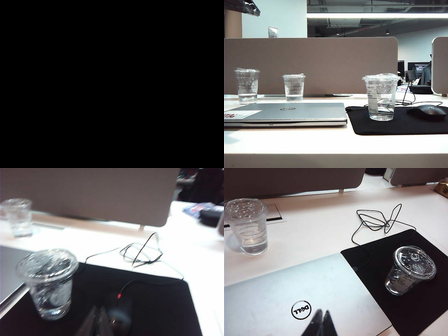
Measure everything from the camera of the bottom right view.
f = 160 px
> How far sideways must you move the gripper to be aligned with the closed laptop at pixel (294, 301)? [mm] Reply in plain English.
In the left-right direction, the closed laptop at pixel (294, 301) is displaced from the claw by 89mm left.
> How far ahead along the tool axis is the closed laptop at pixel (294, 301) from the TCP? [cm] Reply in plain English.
The axial distance from the jaws to the closed laptop at pixel (294, 301) is 18.3cm.
